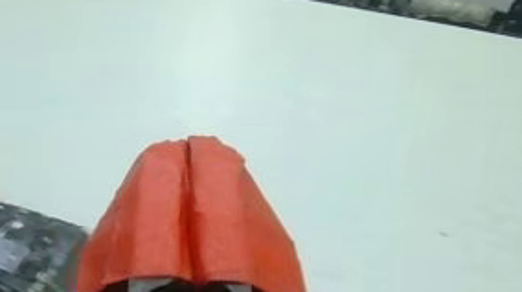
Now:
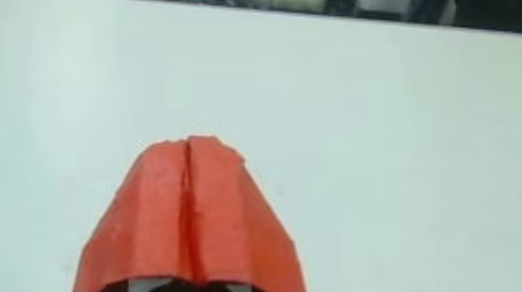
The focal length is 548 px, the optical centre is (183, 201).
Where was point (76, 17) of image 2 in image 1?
[229, 9]
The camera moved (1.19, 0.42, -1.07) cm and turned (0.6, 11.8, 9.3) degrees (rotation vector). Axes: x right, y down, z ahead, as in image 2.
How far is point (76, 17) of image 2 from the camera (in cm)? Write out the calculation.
Match in image 1: (229, 9)
Lens distortion: small
Without the rotation = (229, 9) rotated by (-0.6, -11.8, -9.3) degrees = (85, 18)
Shift in x = 85 - 76 = 9 px, too small to triangulate
Estimated depth ≈ 59.1 cm
